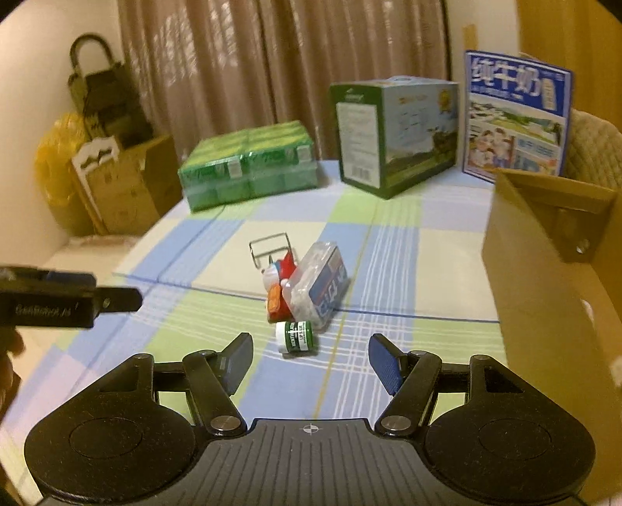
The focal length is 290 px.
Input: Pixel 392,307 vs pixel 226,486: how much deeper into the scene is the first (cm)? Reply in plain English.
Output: The gap is 27.3 centimetres.
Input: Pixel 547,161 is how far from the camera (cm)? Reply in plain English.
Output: Pixel 547,161 sits about 38.1 centimetres away.
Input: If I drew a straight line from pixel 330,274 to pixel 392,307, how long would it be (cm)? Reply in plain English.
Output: Around 7.8 centimetres, point to point.
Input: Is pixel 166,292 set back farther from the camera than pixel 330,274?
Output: yes
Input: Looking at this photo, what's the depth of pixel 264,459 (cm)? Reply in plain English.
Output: Approximately 4.7 centimetres.
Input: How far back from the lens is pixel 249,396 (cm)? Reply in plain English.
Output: About 24.7 centimetres.
